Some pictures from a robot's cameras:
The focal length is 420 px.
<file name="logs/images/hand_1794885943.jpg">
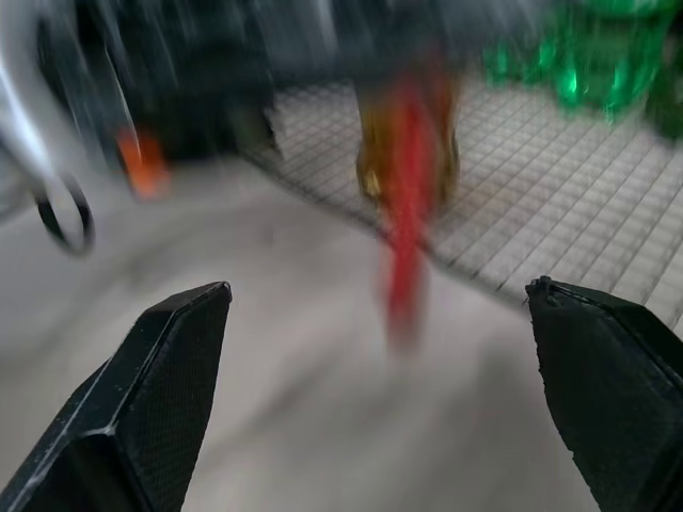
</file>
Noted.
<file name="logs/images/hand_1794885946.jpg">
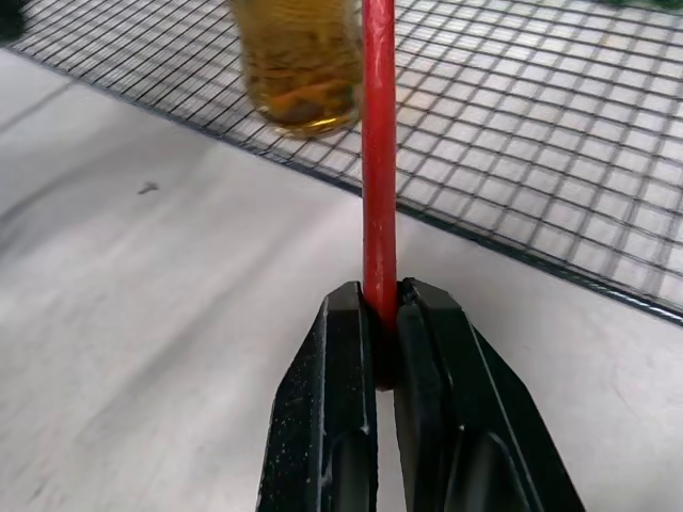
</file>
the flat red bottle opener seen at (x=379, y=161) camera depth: 8.0cm
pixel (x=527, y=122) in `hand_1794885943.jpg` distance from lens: 27.8cm
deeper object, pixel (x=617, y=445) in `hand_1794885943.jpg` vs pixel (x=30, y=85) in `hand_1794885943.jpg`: pixel (x=30, y=85) in `hand_1794885943.jpg`
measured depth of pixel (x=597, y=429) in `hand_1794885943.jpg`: 7.1cm
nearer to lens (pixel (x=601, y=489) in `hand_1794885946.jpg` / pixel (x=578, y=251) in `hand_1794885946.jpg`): pixel (x=601, y=489) in `hand_1794885946.jpg`
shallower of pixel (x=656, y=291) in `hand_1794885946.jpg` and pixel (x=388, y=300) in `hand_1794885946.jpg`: pixel (x=388, y=300) in `hand_1794885946.jpg`
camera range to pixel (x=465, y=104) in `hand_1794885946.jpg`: 19.8cm
